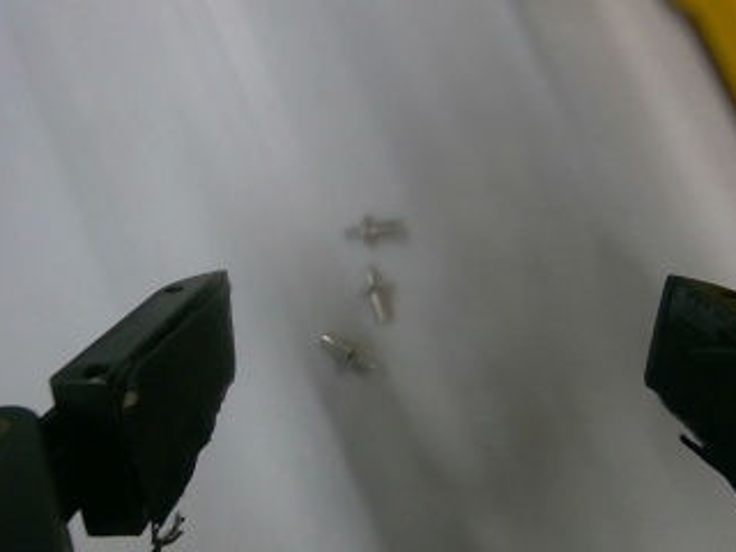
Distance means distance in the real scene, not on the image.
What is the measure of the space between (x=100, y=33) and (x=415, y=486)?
0.164 meters

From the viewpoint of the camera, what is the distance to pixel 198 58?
15.3cm

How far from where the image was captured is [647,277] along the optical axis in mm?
152

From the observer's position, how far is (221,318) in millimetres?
89

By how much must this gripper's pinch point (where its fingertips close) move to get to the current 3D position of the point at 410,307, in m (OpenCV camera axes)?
(-0.001, 0.003, 0.037)

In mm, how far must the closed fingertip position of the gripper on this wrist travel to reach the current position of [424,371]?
42

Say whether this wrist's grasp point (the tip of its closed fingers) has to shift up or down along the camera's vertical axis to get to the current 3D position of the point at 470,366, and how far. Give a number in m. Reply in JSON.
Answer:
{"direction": "down", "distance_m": 0.021}

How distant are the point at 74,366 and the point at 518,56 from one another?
15.0cm

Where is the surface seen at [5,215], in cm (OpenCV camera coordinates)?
(-10.3, -1.7, 14.7)

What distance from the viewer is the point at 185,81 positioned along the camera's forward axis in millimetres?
152

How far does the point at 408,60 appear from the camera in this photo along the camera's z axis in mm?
155

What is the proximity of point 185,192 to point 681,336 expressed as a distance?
13.1 cm

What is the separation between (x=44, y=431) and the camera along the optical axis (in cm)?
6.3

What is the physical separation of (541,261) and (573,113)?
0.160ft

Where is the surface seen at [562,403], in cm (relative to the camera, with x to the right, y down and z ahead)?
(5.9, 3.8, 14.8)

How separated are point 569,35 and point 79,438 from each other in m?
0.169

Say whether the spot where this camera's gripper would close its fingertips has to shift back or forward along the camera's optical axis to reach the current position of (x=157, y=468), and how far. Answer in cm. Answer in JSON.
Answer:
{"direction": "back", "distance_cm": 4.2}

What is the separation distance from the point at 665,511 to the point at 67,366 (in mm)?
162

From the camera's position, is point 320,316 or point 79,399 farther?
point 320,316

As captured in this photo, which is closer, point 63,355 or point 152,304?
point 152,304

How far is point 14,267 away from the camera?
0.146m

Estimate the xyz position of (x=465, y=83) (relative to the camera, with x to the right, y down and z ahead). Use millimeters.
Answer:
(31, -60, 155)

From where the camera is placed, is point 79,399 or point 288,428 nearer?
point 79,399

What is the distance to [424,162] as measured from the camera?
0.501 ft

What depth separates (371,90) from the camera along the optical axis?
154 millimetres
